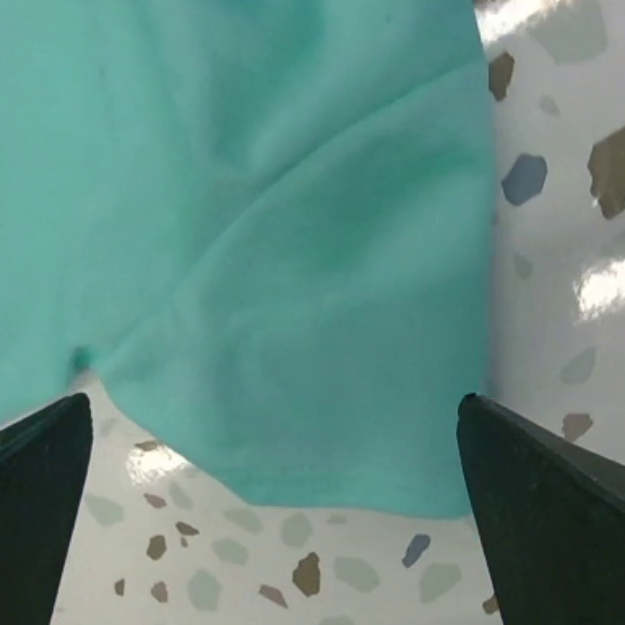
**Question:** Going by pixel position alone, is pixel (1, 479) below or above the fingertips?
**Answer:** below

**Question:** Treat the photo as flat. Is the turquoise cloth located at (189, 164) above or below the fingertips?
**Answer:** above

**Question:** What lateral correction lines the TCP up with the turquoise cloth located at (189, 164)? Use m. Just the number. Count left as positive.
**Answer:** 0.031

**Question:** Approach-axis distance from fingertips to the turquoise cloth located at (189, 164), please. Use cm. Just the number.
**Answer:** 10.8

